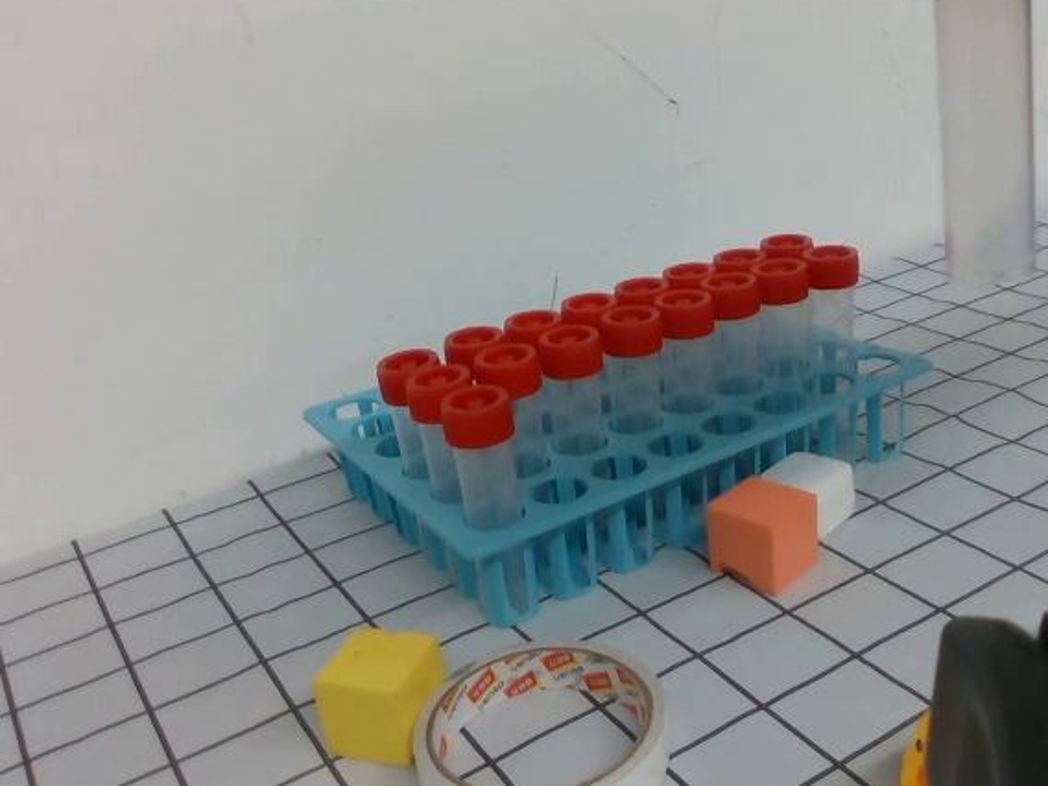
Question: Which one is physically more compact, the red cap near (x=476, y=410) or the yellow cube near (x=375, y=687)?
Answer: red cap

Question: Compared with the test tube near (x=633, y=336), is the yellow cube near (x=375, y=687) on the right or the left in the picture?
Answer: left

Question: Relative to the red cap near (x=476, y=410), is the yellow cube near (x=375, y=687) up or down in the image?
Answer: down

Question: From the camera's view, compared with the yellow cube near (x=375, y=687), is the blue rack near (x=600, y=510) right or left?
Answer: right

Question: Does the test tube come in wider than 3.9 cm? True or false?
Answer: False

Question: Does the yellow cube near (x=375, y=687) need to move down or up in the image so that it reaches the test tube?
Answer: up

Question: Does the yellow cube near (x=375, y=687) need to move down or up in the image so that it reaches the blue rack near (x=600, y=510)?
Answer: up

